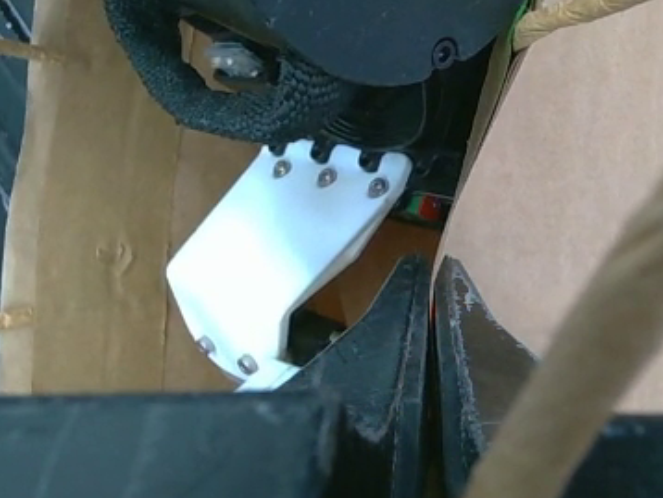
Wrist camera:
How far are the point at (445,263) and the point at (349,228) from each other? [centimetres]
Roughly 5.7 cm in a straight line.
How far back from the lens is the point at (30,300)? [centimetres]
Roughly 22.0 cm.
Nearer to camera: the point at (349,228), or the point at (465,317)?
Going with the point at (465,317).
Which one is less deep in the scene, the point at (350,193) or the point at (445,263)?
the point at (445,263)
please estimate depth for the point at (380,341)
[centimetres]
About 9.8 cm.
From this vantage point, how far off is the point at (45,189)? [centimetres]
Approximately 21.8 cm.
